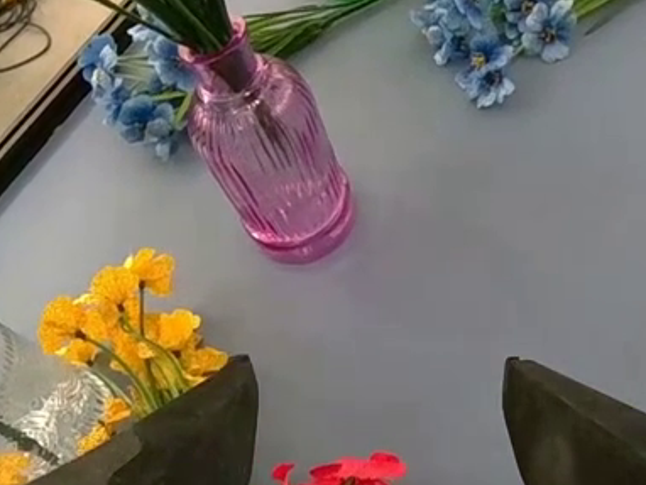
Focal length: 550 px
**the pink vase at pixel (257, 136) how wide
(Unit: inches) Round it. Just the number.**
2

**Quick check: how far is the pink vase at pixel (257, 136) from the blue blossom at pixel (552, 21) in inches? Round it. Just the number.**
8

